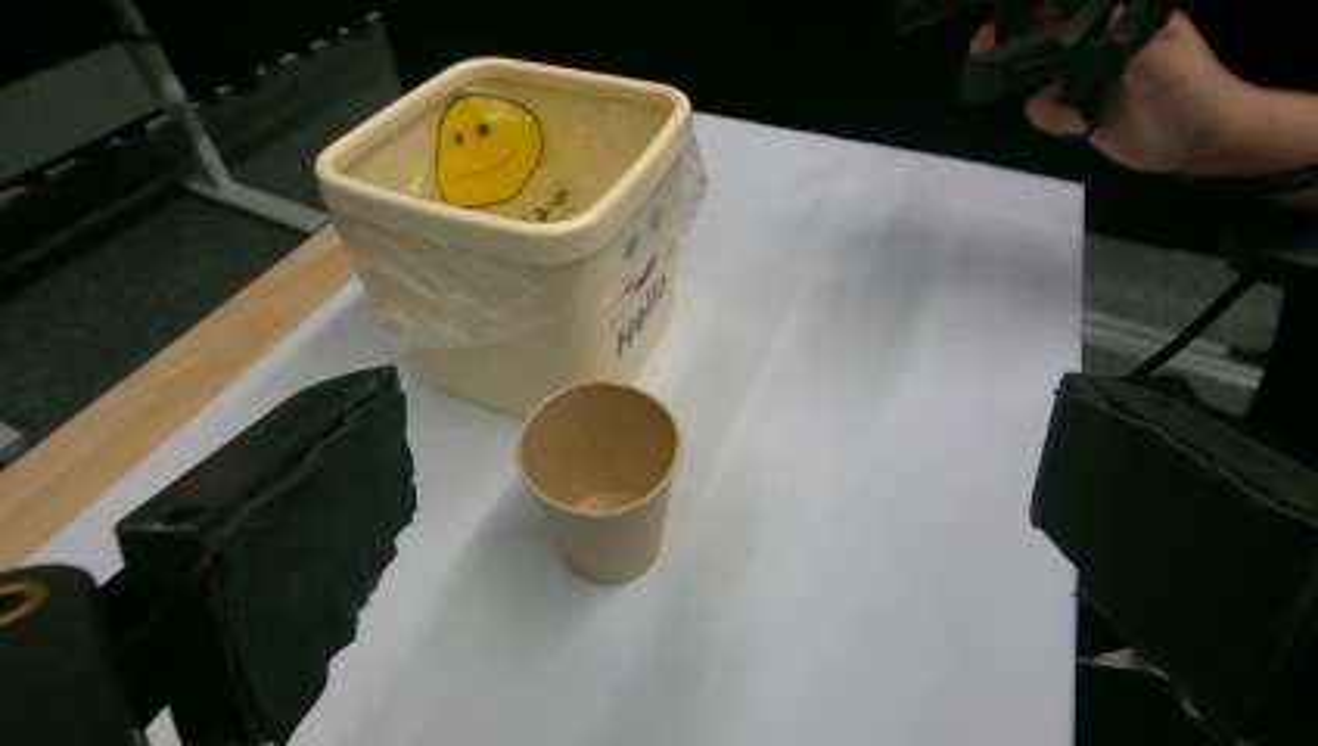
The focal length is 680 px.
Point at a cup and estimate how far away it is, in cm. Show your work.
Pixel: (601, 436)
Opposite edges: (574, 569), (613, 383)
Apparent size = sqrt((613 - 574)^2 + (569 - 383)^2) = 190 px
Actual size ≈ 9.0 cm
Depth = focal length * actual size / apparent size = 680 * 9.0 / 190 = 32.2 cm
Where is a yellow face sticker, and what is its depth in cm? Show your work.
Pixel: (492, 138)
Opposite edges: (436, 152), (542, 152)
Apparent size = 542 - 436 = 106 px
Actual size ≈ 6.7 cm
Depth = focal length * actual size / apparent size = 680 * 6.7 / 106 = 43.0 cm
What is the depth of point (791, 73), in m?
1.024
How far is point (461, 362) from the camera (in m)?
0.394
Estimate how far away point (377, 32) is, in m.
2.561
